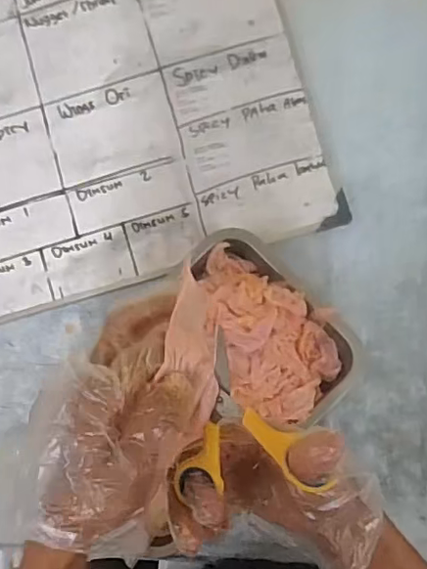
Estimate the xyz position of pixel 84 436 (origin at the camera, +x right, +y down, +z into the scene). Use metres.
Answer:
(-0.068, 0.080, 0.279)

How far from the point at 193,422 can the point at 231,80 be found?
48.9 centimetres

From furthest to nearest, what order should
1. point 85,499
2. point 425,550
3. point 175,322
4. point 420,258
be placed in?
point 420,258 → point 425,550 → point 175,322 → point 85,499

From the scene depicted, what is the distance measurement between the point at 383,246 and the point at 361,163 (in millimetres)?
97

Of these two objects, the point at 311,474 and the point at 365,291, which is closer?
the point at 311,474

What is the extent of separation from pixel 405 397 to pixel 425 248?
16.6cm

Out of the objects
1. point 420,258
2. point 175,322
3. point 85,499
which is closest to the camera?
point 85,499

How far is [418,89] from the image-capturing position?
0.69 m

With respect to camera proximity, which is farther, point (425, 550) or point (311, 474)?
point (425, 550)

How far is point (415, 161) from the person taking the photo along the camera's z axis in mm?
670

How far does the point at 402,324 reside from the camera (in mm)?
619

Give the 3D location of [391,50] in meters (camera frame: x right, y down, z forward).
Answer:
(0.199, -0.257, 0.707)

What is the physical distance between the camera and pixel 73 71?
694mm

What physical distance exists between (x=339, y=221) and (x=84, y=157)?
0.30 m

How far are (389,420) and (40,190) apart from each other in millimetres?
465

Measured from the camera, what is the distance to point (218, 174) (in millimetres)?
657

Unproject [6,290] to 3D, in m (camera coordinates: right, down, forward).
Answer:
(-0.235, 0.009, 0.622)

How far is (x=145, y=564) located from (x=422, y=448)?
1.090 ft

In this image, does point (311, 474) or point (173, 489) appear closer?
point (311, 474)

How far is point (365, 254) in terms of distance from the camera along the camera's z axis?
25.15 inches

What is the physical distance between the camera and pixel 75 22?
713 mm

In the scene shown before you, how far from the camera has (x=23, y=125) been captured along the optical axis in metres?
0.68

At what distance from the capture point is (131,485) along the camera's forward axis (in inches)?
10.86
